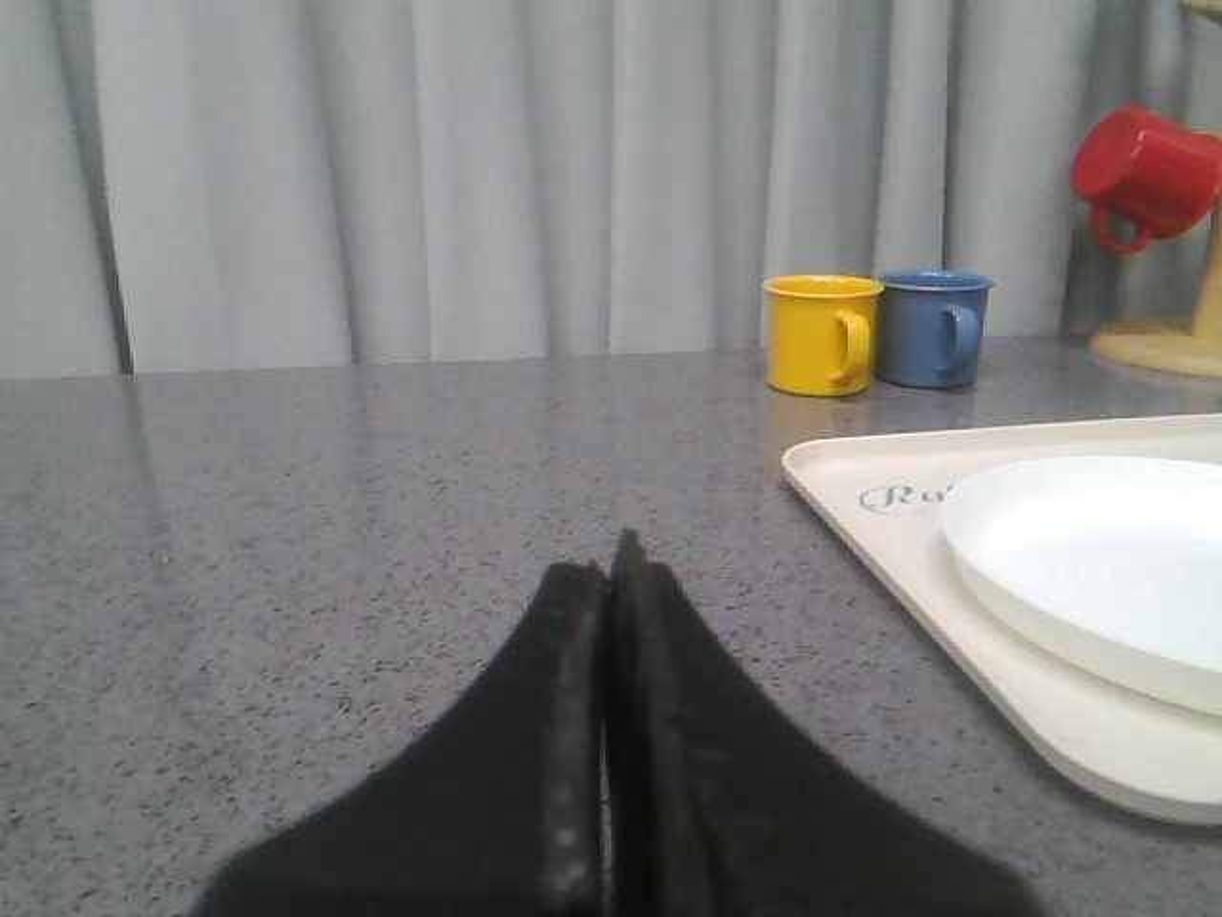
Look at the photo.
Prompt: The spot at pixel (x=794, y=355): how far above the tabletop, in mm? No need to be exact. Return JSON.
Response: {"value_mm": 26}

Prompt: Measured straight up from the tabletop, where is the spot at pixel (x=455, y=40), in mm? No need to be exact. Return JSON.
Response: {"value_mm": 222}

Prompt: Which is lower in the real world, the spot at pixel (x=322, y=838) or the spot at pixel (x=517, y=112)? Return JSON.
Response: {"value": "spot at pixel (x=322, y=838)"}

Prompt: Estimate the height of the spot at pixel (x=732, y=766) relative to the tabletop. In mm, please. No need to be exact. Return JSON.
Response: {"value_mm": 120}

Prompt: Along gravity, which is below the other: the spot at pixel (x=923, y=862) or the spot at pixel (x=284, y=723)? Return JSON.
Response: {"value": "spot at pixel (x=284, y=723)"}

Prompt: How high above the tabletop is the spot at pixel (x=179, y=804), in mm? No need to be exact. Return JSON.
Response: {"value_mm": 0}

